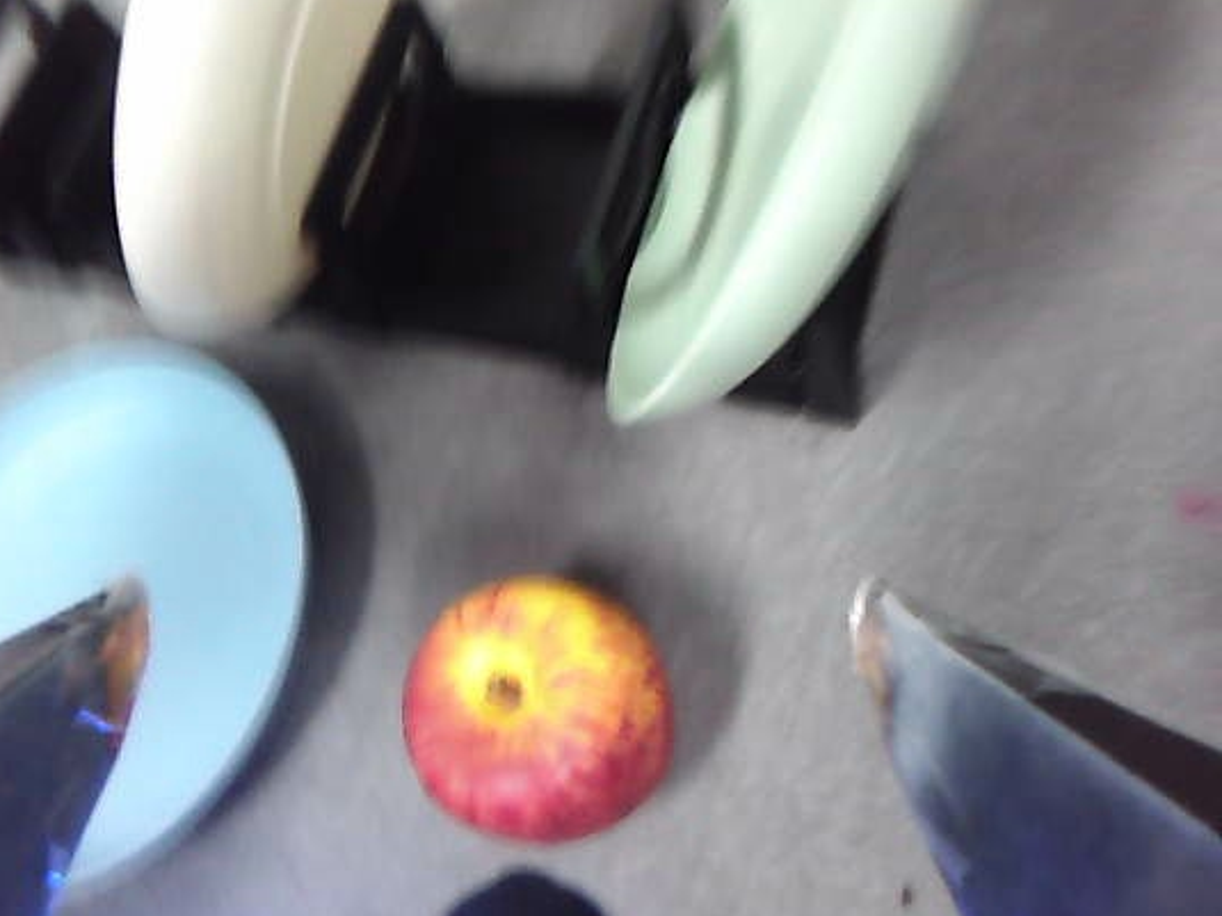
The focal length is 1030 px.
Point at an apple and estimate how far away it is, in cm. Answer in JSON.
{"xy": [540, 711], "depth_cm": 26.4}
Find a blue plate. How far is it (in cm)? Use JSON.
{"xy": [122, 460], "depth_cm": 42.3}
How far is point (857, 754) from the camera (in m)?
0.292
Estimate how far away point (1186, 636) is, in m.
0.273
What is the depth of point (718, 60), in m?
0.364
